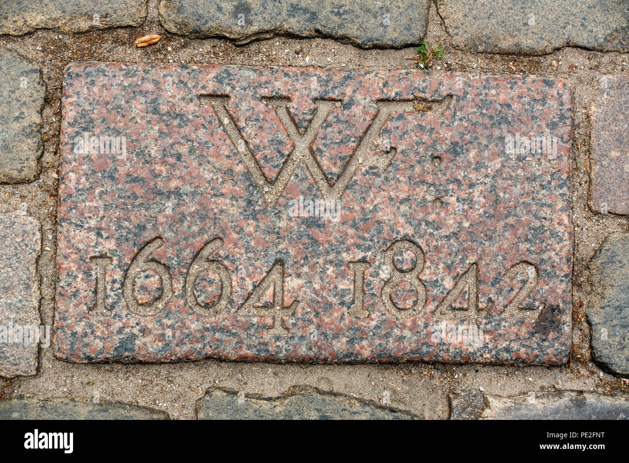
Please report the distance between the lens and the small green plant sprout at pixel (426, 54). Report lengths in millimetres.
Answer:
I'd say 460 mm.
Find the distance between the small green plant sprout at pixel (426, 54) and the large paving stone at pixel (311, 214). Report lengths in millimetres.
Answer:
I get 153 mm.
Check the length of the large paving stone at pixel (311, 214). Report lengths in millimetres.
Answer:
369 mm end to end.
